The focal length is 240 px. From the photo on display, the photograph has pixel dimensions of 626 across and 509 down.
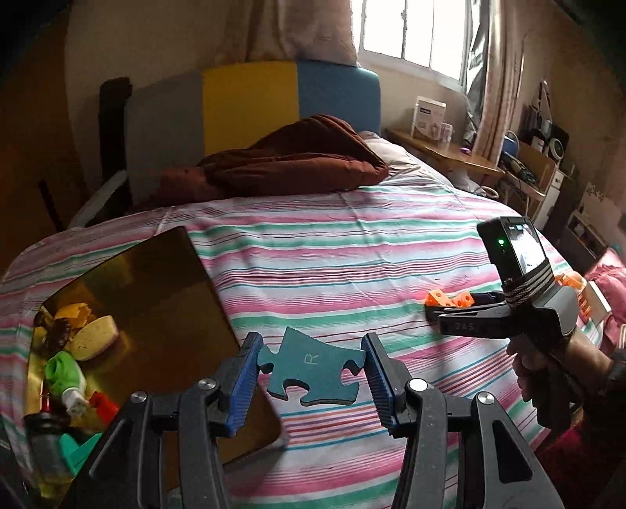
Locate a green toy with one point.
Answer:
(63, 372)

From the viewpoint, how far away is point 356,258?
338mm

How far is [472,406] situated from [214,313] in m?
0.242

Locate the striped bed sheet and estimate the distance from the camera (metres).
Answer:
[333, 251], 0.346 metres

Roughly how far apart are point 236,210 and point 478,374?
444 mm

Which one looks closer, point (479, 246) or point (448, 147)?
point (479, 246)

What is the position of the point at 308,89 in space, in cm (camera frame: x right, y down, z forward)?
(-0.9, -73.3, 75.3)

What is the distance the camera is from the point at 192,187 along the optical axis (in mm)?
422

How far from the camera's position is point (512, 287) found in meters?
0.145

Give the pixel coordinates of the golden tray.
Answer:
[157, 298]

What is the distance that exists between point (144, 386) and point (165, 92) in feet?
3.413

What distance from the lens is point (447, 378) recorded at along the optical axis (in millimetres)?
204

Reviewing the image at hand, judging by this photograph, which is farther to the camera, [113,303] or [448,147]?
[448,147]

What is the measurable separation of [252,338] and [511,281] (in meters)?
0.197

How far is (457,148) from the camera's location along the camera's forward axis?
104.8cm

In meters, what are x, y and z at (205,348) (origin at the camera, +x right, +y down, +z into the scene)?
(-0.105, 0.075, 0.217)

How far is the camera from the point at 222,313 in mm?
236

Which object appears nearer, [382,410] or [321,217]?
[382,410]

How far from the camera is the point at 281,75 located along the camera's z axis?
701mm

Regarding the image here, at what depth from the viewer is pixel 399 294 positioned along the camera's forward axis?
291 millimetres
